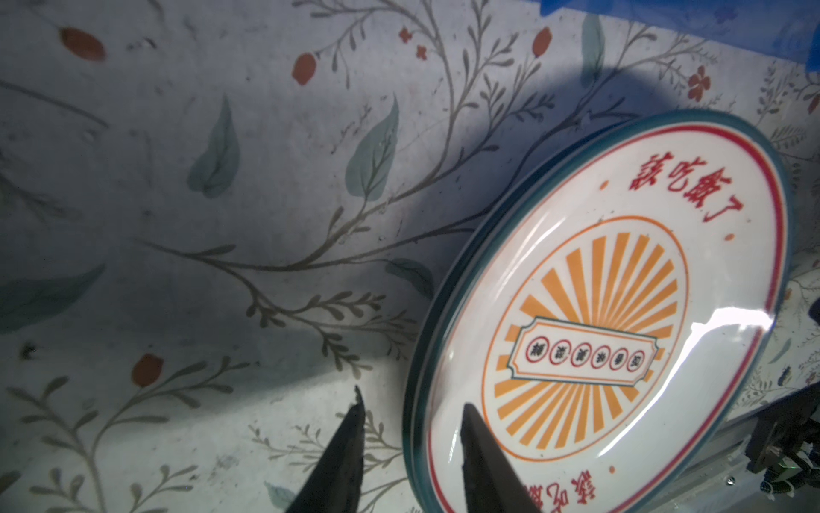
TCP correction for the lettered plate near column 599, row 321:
9.1 cm right; 0.0 cm up
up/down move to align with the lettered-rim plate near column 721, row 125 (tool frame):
8.1 cm up
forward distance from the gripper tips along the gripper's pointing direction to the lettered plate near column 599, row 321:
4.7 cm
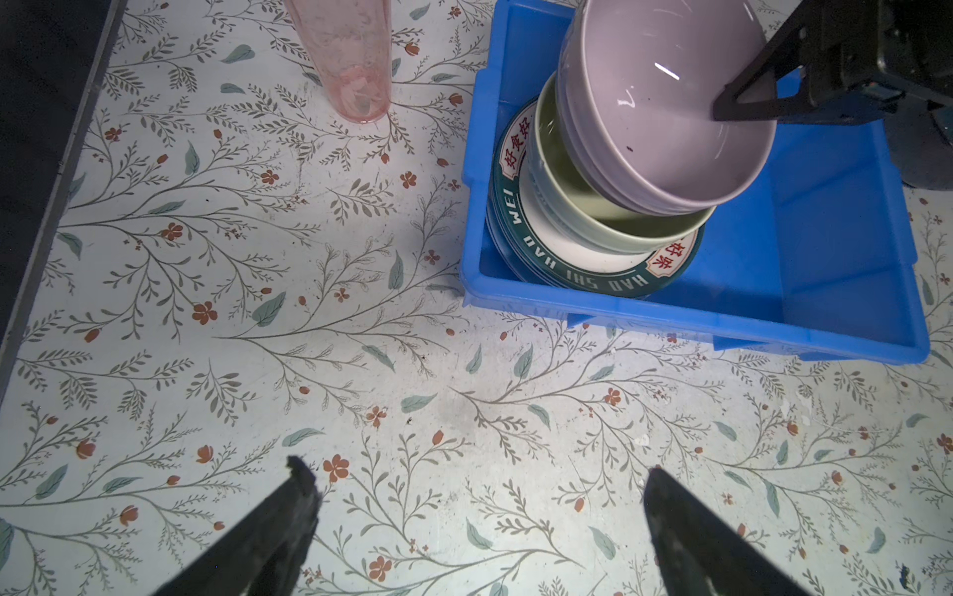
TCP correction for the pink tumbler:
9.2 cm left; 14.2 cm up
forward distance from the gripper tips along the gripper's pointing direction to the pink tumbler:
23.4 cm
